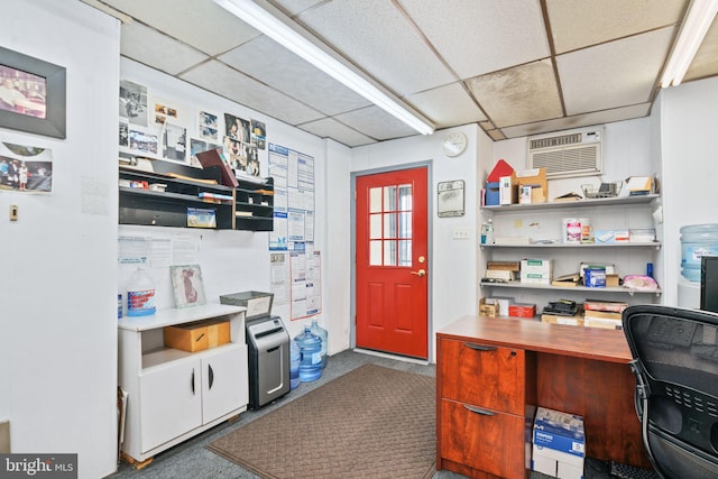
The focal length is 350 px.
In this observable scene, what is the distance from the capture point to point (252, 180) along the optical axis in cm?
325

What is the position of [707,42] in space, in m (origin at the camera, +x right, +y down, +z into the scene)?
(2.25, -1.27, 2.29)

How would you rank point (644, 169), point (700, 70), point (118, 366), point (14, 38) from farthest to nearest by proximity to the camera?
point (644, 169)
point (700, 70)
point (118, 366)
point (14, 38)

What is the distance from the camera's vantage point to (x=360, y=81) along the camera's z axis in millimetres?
2645

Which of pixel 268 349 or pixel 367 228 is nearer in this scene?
pixel 268 349

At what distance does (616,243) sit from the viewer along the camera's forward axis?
3172 millimetres

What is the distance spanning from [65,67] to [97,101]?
197 mm

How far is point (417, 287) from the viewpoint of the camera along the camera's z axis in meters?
4.13

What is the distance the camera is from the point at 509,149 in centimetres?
420

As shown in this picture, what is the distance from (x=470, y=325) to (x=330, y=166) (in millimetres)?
2722

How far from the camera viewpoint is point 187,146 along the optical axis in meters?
2.86

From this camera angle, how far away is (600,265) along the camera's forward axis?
3.48m

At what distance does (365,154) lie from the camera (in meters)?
4.54

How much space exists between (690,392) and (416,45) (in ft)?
7.47

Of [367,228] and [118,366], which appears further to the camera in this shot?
[367,228]

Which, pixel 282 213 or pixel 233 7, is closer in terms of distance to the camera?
pixel 233 7

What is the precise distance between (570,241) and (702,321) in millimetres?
2496

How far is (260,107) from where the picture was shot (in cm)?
333

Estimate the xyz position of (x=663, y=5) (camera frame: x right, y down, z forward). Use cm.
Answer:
(164, -126, 191)

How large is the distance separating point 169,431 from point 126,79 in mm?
2379

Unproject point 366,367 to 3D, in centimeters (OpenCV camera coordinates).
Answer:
(8, 140, 388)

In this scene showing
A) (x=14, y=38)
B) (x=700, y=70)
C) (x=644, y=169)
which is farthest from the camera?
(x=644, y=169)

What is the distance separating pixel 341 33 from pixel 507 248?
117 inches
